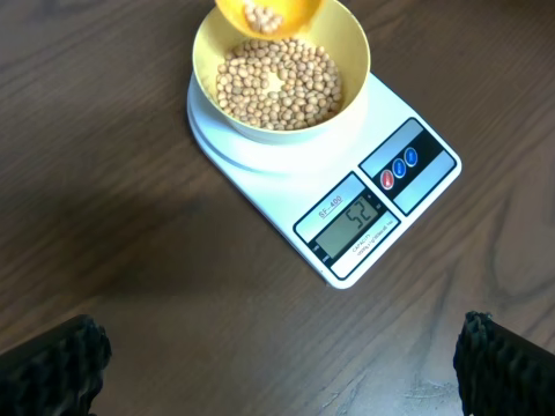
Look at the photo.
In the direction the gripper is pointing, how far off is the bowl at [334, 34]? Reply in plain English.
The bowl at [334, 34] lies ahead of the gripper tips, along the gripper axis, by 23.8 cm.

Do you know how far the fingertips are from the display at [360, 214]? Reply in plain English.
Straight-line range from the fingertips to the display at [360, 214]: 20.3 cm.

Need the left-right offset of the bowl at [334, 34] wrt the fingertips. Reply in plain English.
To line the gripper up with the bowl at [334, 34], it needs to move 3.8 cm right.

In the gripper's camera frame: up or down to point at the bowl at [334, 34]? Reply in plain English.
For the fingers to point right at the bowl at [334, 34], the wrist-cam view says move up.

